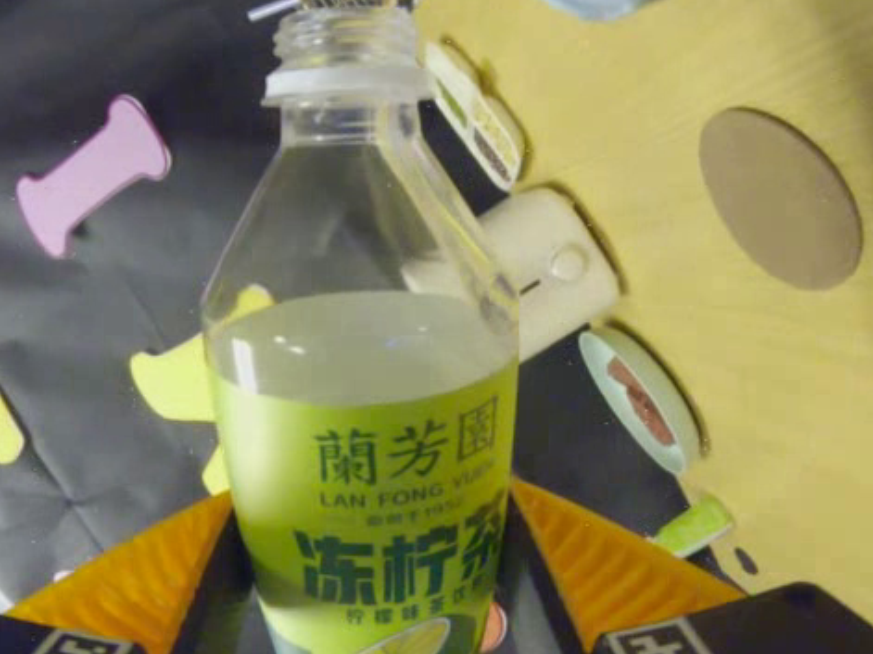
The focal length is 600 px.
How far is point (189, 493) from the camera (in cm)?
83.4
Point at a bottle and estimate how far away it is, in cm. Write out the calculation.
Position in the image: (362, 293)
Endpoints: (212, 364), (517, 353)
Span in pixels = √((517 - 212)² + (364 - 353)²) = 305 px
Real span ≈ 5.7 cm
Distance from the camera = focal length · real span / span in pixels = 600 · 5.7 / 305 = 11.2 cm
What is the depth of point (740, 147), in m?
0.24
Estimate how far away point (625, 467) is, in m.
0.72
